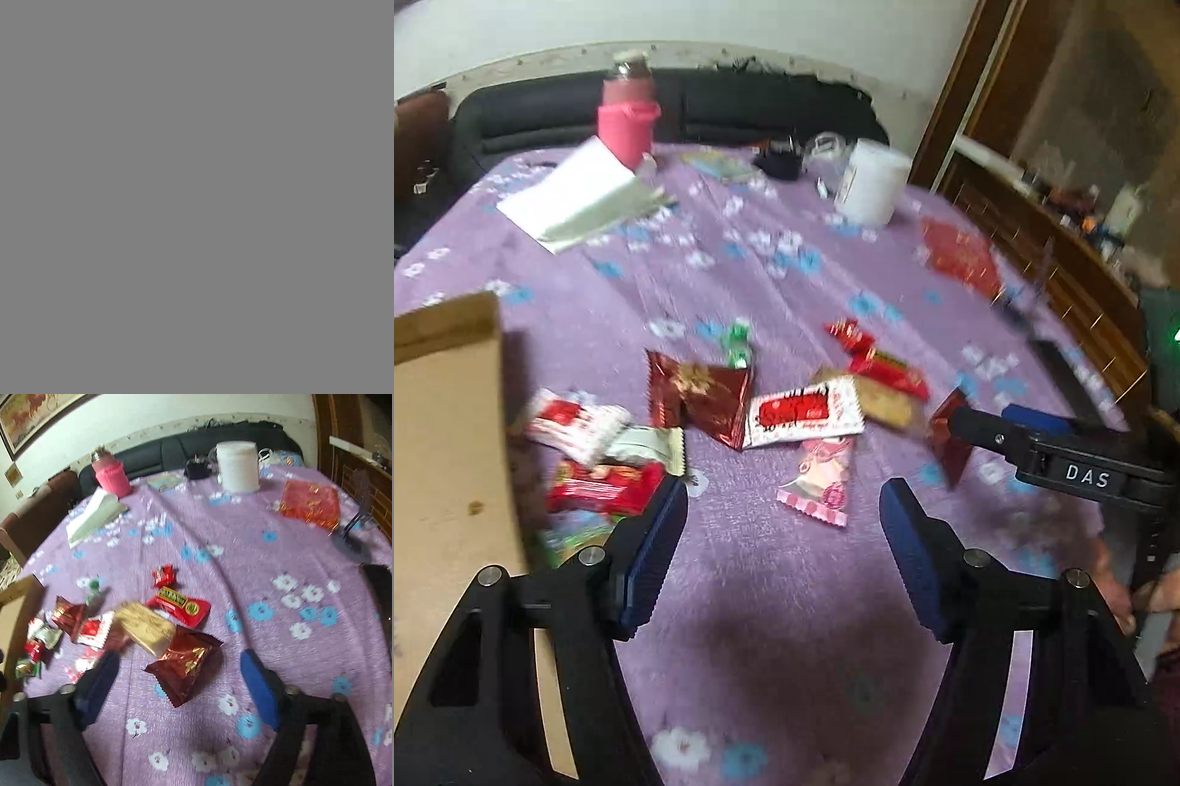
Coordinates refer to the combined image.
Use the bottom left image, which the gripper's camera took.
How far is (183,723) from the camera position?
0.13m

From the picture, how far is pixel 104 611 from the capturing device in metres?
0.22

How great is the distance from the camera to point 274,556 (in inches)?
8.77

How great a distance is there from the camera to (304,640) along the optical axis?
0.15 m

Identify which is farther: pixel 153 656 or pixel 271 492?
pixel 271 492

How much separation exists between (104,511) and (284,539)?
1.259ft

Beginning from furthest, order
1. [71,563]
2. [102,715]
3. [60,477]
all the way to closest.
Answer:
[60,477], [71,563], [102,715]

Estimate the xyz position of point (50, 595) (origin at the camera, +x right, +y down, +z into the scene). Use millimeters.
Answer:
(-270, 5, 268)

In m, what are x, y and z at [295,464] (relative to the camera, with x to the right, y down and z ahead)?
(0.586, -0.725, 0.770)

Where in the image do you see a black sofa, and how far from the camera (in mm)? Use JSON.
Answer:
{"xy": [211, 445], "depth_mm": 1048}

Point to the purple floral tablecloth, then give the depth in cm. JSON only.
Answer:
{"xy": [257, 581], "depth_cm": 20.4}

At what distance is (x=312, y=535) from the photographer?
23.5cm

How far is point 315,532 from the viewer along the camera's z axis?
0.24m

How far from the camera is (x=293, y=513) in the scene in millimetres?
263

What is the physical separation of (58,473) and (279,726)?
7.044 feet

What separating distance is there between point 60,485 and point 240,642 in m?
1.88

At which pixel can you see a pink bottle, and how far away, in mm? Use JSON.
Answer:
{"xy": [110, 474], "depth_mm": 400}

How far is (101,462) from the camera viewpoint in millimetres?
371

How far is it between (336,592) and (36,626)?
405mm

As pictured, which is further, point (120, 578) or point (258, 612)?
point (120, 578)
